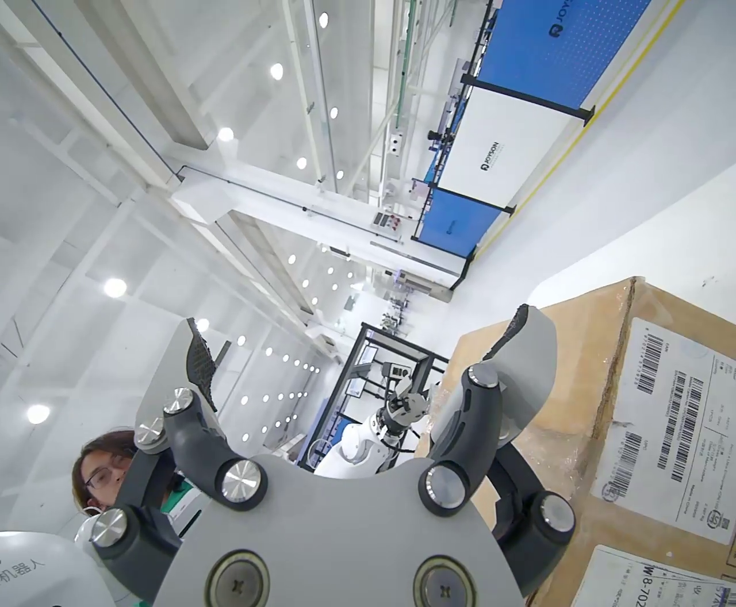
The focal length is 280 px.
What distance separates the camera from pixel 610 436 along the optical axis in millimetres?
127

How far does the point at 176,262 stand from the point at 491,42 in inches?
181.60

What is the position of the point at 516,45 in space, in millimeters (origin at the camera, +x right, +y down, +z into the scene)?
(1307, -1970, 1991)

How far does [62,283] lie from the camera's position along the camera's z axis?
2.89m

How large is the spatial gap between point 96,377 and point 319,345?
12.746ft

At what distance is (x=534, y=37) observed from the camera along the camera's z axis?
1895 mm

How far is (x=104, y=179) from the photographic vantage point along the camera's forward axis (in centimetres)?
297.7

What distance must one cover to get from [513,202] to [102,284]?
17.020ft

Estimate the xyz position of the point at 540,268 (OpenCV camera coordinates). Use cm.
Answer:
(148.7, -20.5, 211.3)

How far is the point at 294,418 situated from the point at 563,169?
20.917 feet

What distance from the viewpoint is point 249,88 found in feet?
12.23

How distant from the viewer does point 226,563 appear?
46mm

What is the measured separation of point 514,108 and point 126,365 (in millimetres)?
5627

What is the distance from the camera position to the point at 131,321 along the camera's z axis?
12.349ft

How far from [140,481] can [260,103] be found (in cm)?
496.3

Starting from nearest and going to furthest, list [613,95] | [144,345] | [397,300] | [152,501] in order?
[152,501]
[613,95]
[144,345]
[397,300]

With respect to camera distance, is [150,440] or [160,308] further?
[160,308]

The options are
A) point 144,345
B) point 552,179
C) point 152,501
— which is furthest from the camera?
point 144,345

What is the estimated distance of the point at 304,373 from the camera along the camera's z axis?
6.45 metres

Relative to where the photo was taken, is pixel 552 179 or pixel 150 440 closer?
pixel 150 440

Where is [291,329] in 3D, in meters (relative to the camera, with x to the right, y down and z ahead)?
(-1.415, 0.804, 6.349)

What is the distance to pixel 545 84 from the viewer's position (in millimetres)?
2133

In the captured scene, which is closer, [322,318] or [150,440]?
[150,440]
